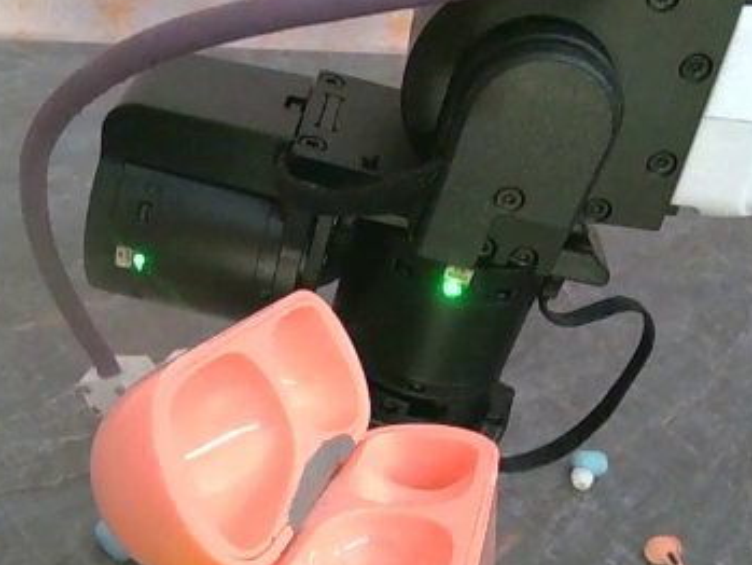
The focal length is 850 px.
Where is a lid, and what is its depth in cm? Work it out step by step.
Position in the image: (203, 451)
Edges: (183, 354), (290, 538)
Size in the image = sqrt((290 - 183)^2 + (538 - 354)^2) = 213 px
Real size: about 2.2 cm
Depth = focal length * real size / size in the image = 850 * 2.2 / 213 = 8.8 cm
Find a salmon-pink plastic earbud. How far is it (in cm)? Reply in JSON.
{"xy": [662, 553], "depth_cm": 45.3}
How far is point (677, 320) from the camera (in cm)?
63.4
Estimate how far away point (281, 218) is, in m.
0.221
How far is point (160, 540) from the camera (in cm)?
7.4
